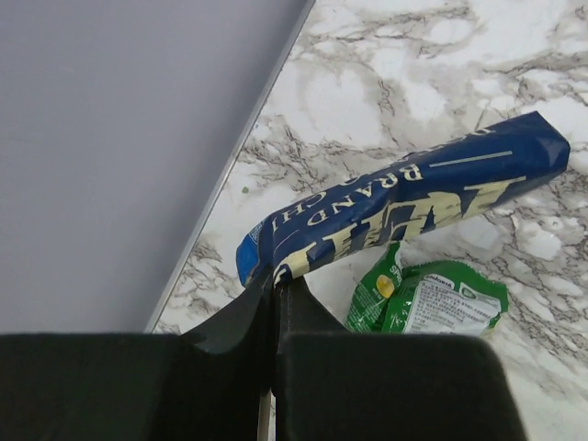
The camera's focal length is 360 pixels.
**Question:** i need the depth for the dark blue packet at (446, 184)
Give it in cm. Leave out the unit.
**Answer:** 11.8

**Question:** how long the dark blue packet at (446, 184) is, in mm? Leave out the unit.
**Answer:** 129

